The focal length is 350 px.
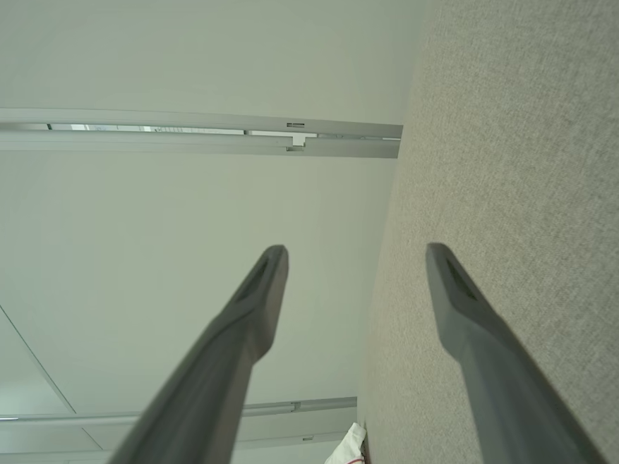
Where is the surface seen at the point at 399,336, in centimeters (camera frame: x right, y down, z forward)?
(9.7, 11.2, 36.6)

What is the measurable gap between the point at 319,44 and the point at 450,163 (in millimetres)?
478

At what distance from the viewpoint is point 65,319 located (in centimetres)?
96.6

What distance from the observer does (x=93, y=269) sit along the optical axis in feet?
2.879

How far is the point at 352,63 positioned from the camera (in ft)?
2.092

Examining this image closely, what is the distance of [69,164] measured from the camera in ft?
2.388

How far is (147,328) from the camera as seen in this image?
0.999 m

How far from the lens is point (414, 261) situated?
318mm

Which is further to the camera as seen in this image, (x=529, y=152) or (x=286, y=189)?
(x=286, y=189)

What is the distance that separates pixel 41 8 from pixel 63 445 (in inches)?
56.28

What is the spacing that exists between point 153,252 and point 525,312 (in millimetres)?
836

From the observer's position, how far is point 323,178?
765 mm

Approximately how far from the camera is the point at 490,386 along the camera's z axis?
6.5 centimetres

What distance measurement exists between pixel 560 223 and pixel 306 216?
0.686m

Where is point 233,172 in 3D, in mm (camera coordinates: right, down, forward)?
(-158, -126, 749)

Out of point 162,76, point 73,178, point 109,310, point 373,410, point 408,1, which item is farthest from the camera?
point 109,310

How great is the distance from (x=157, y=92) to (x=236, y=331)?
2.285 feet

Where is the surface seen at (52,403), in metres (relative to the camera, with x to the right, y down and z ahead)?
(-0.820, 0.551, 1.171)

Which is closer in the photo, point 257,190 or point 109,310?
point 257,190

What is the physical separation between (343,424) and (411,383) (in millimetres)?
1057

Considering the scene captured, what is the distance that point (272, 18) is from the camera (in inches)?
23.40

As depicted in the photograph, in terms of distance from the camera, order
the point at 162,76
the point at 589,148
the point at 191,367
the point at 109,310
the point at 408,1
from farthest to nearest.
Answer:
the point at 109,310
the point at 162,76
the point at 408,1
the point at 589,148
the point at 191,367

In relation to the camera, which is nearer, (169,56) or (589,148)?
(589,148)
